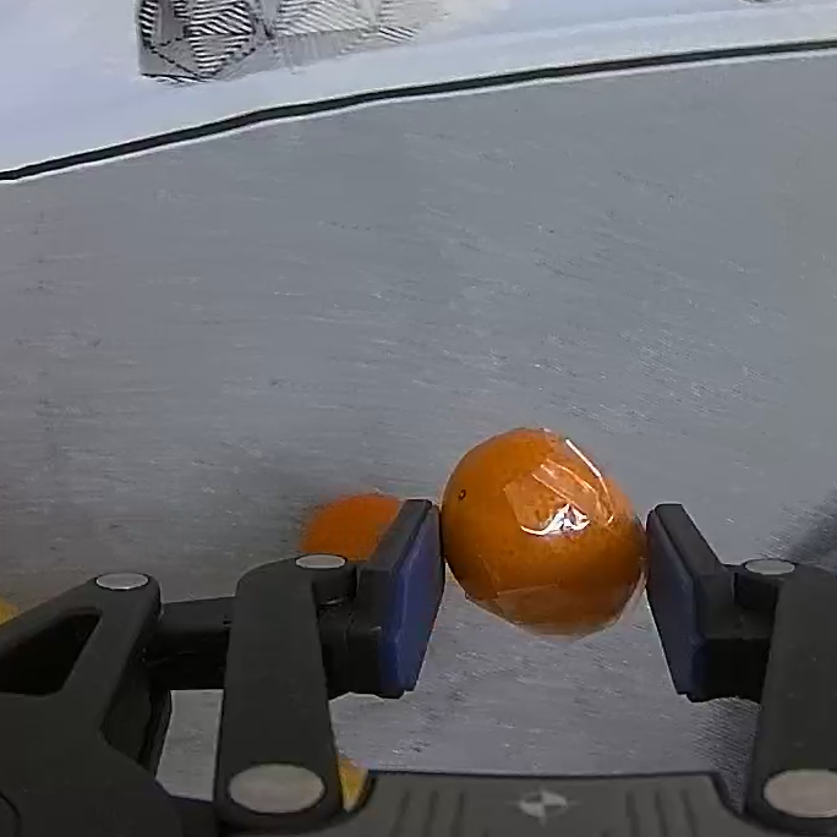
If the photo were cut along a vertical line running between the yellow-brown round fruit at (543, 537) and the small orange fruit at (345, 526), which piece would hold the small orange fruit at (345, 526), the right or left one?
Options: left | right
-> left
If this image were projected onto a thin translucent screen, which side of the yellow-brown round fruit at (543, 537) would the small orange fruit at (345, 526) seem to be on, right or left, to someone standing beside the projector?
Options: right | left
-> left
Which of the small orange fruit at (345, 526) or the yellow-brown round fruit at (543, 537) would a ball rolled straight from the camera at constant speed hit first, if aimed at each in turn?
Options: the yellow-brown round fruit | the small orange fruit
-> the yellow-brown round fruit
